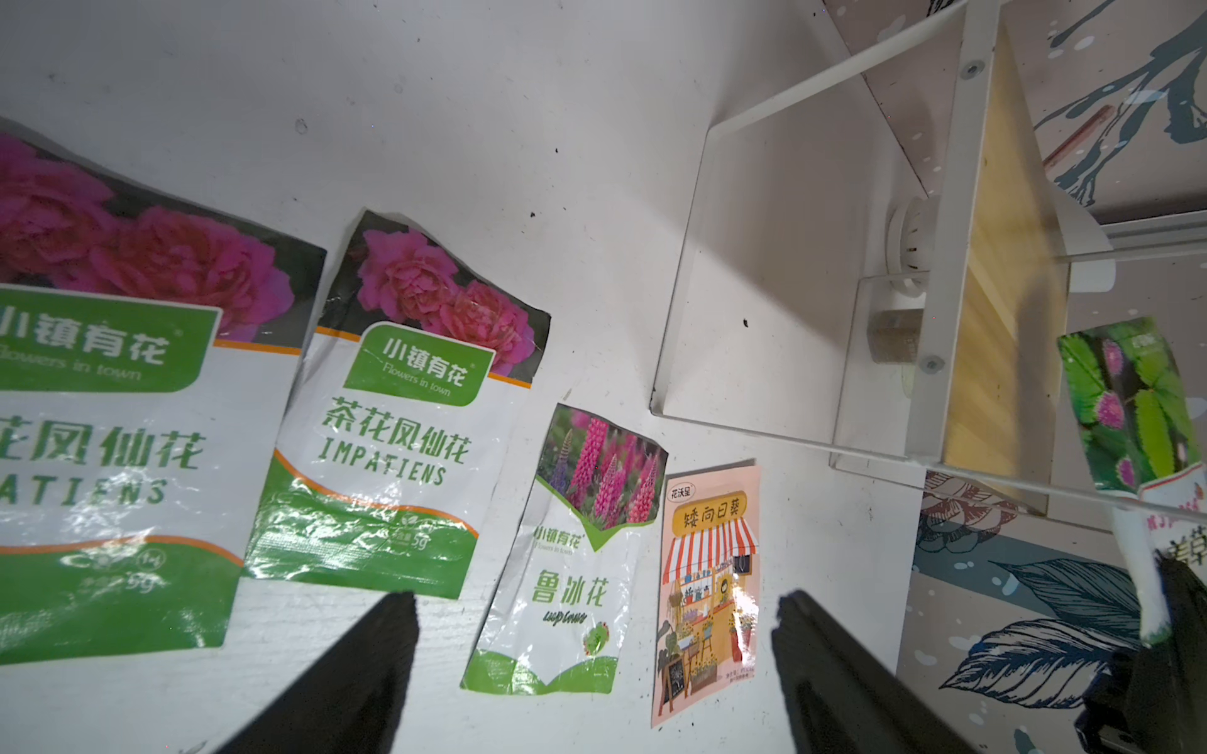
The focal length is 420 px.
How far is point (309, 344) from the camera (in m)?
0.173
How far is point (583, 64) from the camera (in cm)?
25.1
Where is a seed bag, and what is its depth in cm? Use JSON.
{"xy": [425, 352], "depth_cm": 19.6}
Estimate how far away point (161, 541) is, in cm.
15.0
